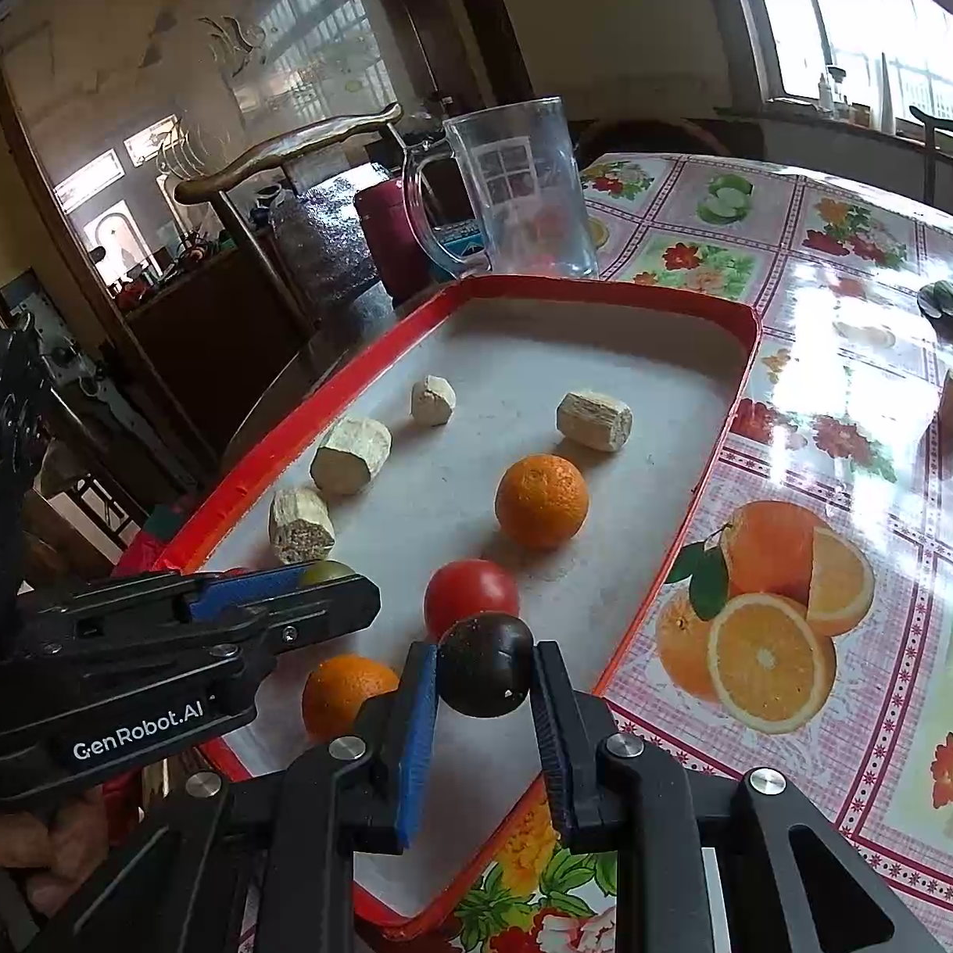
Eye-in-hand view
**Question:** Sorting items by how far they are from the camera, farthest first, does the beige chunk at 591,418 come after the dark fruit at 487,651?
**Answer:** no

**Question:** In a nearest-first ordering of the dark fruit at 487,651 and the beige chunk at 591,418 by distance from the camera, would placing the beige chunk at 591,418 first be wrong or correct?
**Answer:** wrong

